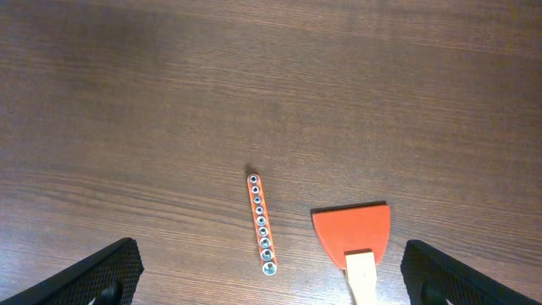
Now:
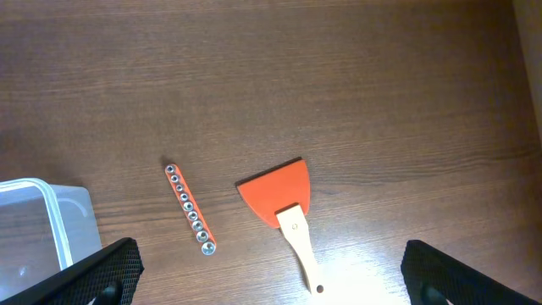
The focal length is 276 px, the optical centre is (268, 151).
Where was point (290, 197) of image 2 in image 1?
[365, 242]
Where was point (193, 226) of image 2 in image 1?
[260, 242]
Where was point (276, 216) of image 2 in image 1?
[345, 257]
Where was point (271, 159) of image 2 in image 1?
[353, 196]
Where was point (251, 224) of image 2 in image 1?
[316, 256]
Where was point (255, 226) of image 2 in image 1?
[319, 260]
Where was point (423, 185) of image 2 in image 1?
[524, 275]
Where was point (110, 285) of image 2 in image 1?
on the gripper
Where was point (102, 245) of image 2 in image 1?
[173, 232]
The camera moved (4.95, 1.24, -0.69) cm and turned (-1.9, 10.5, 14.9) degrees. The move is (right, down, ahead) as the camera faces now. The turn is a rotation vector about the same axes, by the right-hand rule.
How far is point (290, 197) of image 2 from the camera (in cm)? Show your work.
In image 1: (365, 242)
Lens distortion: small
With the camera's turn undone = (365, 242) rotated by (1.9, -10.5, -14.9) degrees = (328, 208)
Shift in x = 328 - 290 = 38 px
Pixels from centre = 328 - 268 = 60 px
Depth = (focal length * move right - pixels from centre * move ahead) / shift = (276 * 4.95 - 60 * (-0.69)) / 38 = (1366.2 - (-41.4)) / 38 = 1407.6 / 38 = 37.0 cm
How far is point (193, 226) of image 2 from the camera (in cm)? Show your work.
In image 1: (260, 242)
Lens distortion: small
With the camera's turn undone = (260, 242) rotated by (1.9, -10.5, -14.9) degrees = (232, 239)
Shift in x = 232 - 193 = 39 px
Pixels from centre = 232 - 268 = -36 px
Depth = (focal length * move right - pixels from centre * move ahead) / shift = (276 * 4.95 - (-36) * (-0.69)) / 39 = (1366.2 - 24.84) / 39 = 1341.36 / 39 = 34.4 cm
